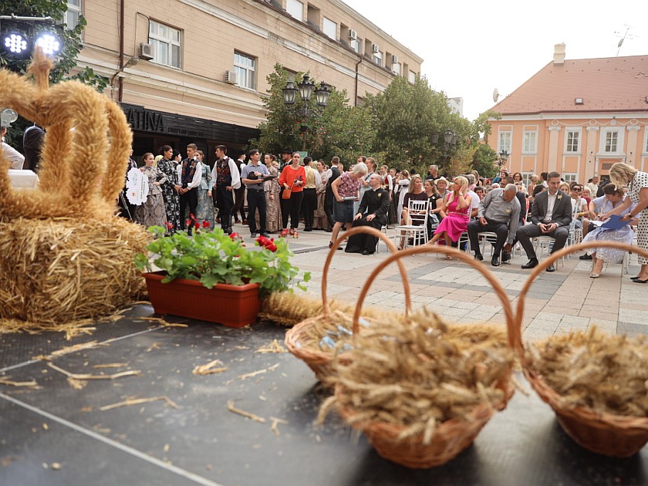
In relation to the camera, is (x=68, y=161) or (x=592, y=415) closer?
(x=592, y=415)

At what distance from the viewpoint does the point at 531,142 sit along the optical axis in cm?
4476

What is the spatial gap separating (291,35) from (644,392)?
74.3 ft

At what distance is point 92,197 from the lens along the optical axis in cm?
404

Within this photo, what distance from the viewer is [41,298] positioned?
11.6 feet

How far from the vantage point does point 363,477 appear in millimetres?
1821

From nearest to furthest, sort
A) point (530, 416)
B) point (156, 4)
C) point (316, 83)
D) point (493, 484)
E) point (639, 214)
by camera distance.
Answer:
point (493, 484), point (530, 416), point (639, 214), point (156, 4), point (316, 83)

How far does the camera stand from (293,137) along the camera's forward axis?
18.1 meters

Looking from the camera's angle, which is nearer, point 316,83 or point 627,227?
point 627,227

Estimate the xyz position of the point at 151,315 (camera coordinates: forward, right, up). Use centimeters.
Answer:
(389, -125, -52)

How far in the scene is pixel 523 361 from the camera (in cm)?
206

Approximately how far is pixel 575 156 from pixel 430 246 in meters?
46.4

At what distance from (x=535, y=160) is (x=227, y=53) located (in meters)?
33.2

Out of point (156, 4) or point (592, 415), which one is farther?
point (156, 4)

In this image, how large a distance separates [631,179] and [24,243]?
25.1 ft

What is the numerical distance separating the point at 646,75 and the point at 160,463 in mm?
52990

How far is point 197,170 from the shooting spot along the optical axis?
11.0 metres

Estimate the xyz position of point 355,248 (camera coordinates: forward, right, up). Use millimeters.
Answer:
(10425, 608, -98)

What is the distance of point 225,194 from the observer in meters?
11.7

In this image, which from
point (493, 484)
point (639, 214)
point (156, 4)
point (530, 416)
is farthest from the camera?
point (156, 4)

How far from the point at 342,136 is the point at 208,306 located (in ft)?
48.9

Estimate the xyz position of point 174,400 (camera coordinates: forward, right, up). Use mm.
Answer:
(2418, -672, -710)

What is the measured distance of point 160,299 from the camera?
3.87 metres
